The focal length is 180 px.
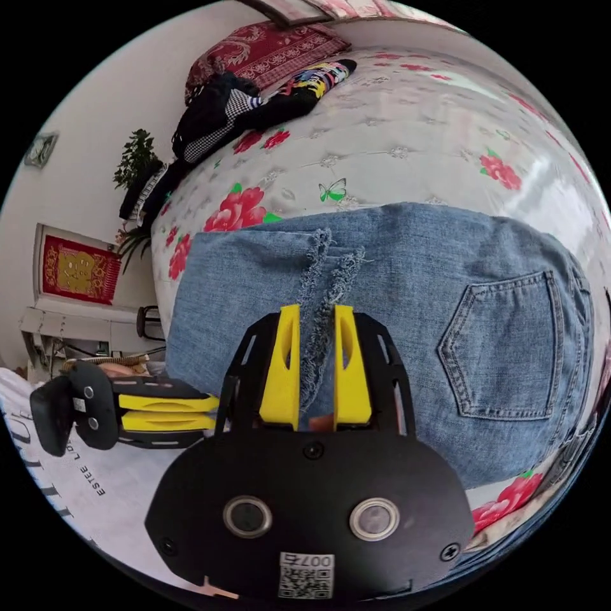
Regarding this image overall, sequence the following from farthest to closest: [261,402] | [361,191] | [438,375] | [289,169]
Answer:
[289,169], [361,191], [438,375], [261,402]

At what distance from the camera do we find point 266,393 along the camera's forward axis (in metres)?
0.07

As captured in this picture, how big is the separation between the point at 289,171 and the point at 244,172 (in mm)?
174

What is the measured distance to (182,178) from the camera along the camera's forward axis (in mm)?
649

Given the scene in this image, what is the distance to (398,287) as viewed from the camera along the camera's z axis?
0.17 metres

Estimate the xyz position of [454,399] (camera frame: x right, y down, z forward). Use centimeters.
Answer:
(14.4, 8.4, 12.7)

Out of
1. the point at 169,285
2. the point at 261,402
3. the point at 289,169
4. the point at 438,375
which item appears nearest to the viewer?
the point at 261,402

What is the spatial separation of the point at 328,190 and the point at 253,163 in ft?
0.93

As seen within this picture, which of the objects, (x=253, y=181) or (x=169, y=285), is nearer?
(x=253, y=181)

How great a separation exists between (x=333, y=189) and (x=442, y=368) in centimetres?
28.8

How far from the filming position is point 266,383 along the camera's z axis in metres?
0.07

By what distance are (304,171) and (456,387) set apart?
1.322 feet

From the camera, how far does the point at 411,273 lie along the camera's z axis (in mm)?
164

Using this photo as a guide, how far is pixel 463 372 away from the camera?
5.03 inches

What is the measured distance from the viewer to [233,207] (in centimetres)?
35.4

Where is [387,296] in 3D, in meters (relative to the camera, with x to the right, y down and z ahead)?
(0.082, -0.016, 0.173)

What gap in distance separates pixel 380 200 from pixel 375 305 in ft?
0.52

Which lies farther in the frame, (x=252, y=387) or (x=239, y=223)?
(x=239, y=223)

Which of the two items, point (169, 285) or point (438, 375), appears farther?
point (169, 285)

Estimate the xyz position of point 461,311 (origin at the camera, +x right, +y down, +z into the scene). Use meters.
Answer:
(0.153, -0.001, 0.138)

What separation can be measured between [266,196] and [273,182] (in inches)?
1.53

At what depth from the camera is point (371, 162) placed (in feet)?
0.74

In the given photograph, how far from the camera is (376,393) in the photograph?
0.217ft
